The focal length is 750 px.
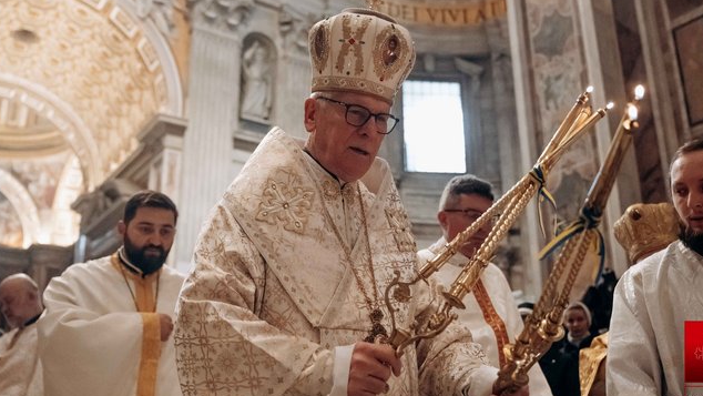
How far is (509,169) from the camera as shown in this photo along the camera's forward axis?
13.4 m

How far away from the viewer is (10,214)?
58.6 feet

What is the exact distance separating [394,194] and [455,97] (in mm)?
12030

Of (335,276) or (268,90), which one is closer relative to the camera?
(335,276)

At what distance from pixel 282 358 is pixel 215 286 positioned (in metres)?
0.27

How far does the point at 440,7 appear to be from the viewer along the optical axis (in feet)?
47.8

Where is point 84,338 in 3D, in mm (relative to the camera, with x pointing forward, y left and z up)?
(3602, 1281, -676)

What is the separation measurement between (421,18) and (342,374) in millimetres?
13297

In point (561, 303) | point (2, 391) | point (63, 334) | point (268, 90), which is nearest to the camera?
point (561, 303)

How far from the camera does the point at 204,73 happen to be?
449 inches

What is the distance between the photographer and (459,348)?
7.47ft

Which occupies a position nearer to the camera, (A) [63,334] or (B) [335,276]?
(B) [335,276]

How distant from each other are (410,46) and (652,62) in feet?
17.7

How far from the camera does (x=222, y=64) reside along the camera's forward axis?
11.6 metres

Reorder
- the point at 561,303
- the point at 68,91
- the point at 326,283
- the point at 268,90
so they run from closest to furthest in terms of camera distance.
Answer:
the point at 561,303 < the point at 326,283 < the point at 268,90 < the point at 68,91

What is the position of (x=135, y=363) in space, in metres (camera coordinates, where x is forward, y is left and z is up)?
(3.63, 1.04, -0.80)

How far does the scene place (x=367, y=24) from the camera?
2.36m

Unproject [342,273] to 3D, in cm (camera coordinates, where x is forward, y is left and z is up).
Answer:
(223, 3, -22)

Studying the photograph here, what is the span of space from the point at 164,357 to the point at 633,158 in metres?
4.84

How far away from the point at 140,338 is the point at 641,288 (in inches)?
90.4

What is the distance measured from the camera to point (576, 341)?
4972 mm

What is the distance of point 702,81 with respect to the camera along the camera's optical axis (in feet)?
21.9
